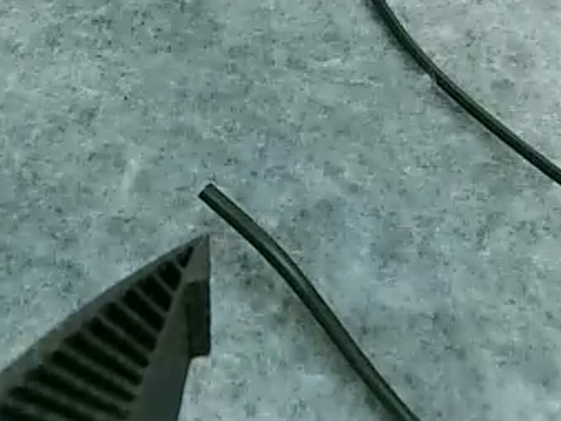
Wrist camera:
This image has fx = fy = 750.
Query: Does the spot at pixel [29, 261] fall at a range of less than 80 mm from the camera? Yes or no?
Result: no
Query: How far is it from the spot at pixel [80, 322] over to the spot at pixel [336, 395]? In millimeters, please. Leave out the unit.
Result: 101
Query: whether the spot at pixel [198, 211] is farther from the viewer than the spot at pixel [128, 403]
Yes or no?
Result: yes
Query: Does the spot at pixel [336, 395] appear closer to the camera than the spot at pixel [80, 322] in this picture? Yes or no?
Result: no
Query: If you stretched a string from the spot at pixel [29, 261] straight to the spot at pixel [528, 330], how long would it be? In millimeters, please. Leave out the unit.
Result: 129
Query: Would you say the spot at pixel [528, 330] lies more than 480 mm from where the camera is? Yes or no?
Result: no
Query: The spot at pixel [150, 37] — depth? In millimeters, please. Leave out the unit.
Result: 205
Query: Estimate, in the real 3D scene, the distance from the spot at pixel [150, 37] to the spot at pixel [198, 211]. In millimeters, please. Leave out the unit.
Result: 51
